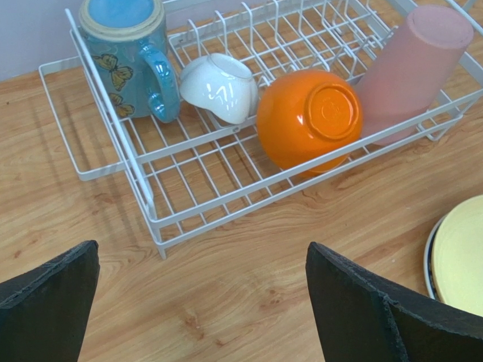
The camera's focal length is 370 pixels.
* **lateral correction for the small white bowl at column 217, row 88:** Right by 0.5 in
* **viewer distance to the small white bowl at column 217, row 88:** 15.2 in
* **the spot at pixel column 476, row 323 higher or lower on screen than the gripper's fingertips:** Lower
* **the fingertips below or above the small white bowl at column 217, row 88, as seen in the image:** Below
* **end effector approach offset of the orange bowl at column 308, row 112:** 8.6 in
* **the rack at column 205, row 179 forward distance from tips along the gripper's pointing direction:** 9.3 in
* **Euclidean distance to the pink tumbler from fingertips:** 12.8 in
